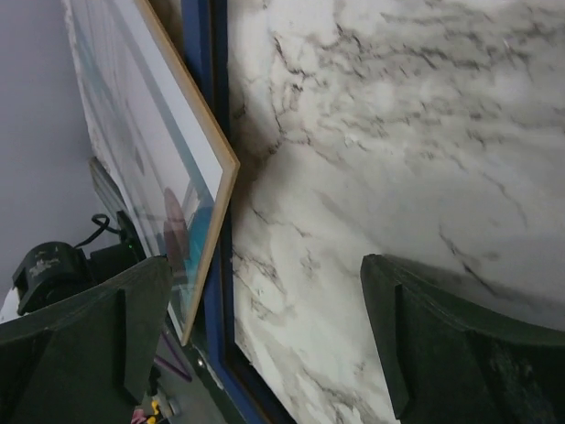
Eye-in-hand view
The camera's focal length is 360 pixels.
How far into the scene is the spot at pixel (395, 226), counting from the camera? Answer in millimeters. The depth is 138 millimeters.
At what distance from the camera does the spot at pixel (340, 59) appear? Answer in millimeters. The spot at pixel (340, 59) sits about 138 millimeters away.
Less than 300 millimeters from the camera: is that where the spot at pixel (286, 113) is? Yep.
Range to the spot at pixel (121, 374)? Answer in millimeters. Roughly 101 millimeters.
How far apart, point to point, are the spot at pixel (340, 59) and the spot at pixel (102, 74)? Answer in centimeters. 36.4 centimeters or so.
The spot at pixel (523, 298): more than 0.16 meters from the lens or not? Nope.
